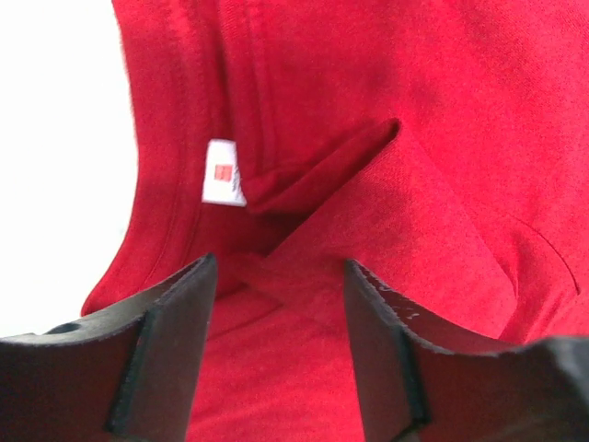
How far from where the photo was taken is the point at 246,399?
0.197m

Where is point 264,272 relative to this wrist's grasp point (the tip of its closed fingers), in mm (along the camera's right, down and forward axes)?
(-7, 4, 13)

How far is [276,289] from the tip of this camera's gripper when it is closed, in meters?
0.023

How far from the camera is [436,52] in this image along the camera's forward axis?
0.144 m

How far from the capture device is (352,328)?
0.427ft

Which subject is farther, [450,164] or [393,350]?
[450,164]

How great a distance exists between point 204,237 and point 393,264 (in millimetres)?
85

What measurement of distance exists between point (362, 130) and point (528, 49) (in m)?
0.082

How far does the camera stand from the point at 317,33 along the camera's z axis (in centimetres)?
13.0

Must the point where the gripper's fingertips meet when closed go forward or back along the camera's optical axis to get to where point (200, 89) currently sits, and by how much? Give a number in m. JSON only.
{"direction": "back", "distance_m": 0.020}

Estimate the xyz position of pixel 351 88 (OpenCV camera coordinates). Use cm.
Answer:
(2.3, -5.3, 14.2)

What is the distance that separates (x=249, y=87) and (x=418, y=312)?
3.78 inches

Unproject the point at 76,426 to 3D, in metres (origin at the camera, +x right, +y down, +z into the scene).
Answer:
(-0.038, 0.035, 0.062)

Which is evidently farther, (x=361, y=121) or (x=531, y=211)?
(x=531, y=211)

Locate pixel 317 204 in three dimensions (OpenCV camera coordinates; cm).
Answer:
(1.0, -0.8, 15.4)

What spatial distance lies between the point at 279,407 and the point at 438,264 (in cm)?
12.1

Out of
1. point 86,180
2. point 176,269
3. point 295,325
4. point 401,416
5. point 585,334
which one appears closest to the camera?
point 401,416

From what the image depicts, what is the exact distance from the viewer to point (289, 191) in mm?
148

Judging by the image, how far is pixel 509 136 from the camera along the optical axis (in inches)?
6.67

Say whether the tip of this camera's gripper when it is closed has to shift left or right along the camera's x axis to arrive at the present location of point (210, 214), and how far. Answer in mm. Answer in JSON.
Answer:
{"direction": "left", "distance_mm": 29}

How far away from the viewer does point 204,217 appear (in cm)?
15.0

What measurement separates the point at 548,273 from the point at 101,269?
0.236 metres

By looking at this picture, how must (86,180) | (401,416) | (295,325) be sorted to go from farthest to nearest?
(295,325), (86,180), (401,416)

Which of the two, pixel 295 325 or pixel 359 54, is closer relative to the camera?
pixel 359 54

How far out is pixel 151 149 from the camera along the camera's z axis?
0.134m

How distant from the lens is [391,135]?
0.150 m

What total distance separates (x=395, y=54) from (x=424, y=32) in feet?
0.046
